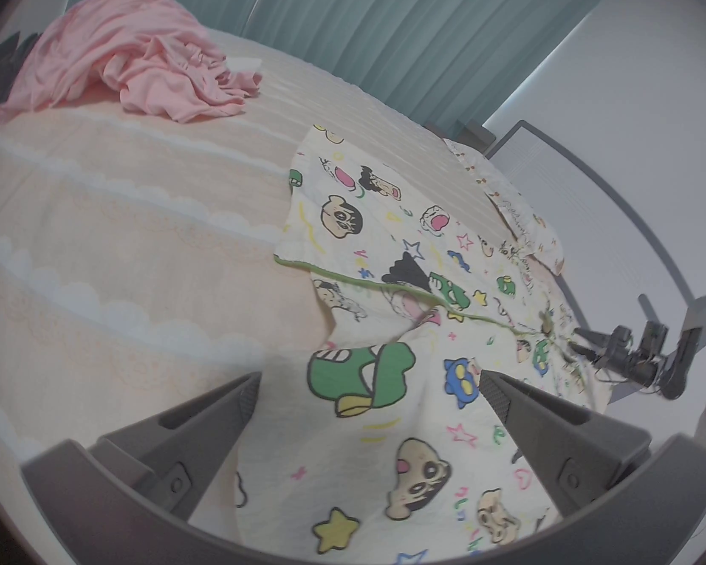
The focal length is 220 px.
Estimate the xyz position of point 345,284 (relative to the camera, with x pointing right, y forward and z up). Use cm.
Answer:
(-0.5, 14.8, -0.2)

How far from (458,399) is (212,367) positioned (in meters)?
0.157

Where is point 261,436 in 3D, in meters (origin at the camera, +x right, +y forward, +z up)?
(-0.040, 0.080, -0.065)

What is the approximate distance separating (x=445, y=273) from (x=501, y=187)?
0.714 m

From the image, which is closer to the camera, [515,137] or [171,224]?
[171,224]

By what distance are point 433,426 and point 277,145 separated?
277mm

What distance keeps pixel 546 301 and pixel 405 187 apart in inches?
14.31

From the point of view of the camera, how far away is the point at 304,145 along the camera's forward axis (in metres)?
0.213

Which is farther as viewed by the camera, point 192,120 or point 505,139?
point 505,139

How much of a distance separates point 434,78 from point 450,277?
151.3 cm

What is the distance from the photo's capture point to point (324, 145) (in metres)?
0.225

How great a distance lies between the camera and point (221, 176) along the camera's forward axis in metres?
0.144

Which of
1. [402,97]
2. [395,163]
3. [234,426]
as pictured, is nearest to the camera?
[234,426]

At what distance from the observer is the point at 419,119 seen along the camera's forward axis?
1254mm

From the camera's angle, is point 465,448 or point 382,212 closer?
point 465,448

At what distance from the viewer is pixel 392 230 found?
205 mm

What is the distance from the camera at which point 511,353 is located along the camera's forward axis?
19.9cm

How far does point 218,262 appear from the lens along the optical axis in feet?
0.372

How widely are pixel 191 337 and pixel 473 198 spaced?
2.208 feet

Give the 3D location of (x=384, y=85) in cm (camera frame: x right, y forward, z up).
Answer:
(16.5, 101.1, 118.4)

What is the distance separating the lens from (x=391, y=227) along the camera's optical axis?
207mm

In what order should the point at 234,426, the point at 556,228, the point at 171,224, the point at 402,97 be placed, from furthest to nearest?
the point at 402,97, the point at 556,228, the point at 171,224, the point at 234,426

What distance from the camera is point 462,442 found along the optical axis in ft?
0.383
